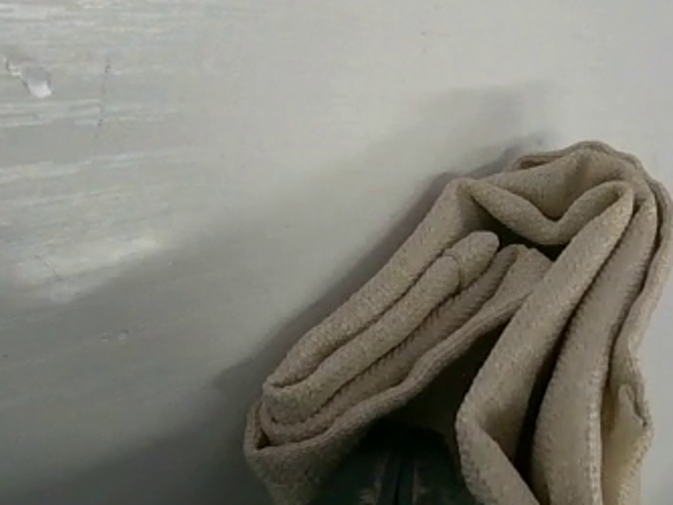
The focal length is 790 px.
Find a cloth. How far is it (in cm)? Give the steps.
Location: (496, 332)
Endpoints: (302, 337), (636, 364)
Size in the image = √((636 - 302)² + (364 - 337)²) = 335 px
Actual size ≈ 5.6 cm
Distance = focal length × actual size / size in the image = 790 × 5.6 / 335 = 13.2 cm
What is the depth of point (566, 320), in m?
0.134
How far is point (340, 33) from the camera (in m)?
0.121
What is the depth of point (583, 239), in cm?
13.6
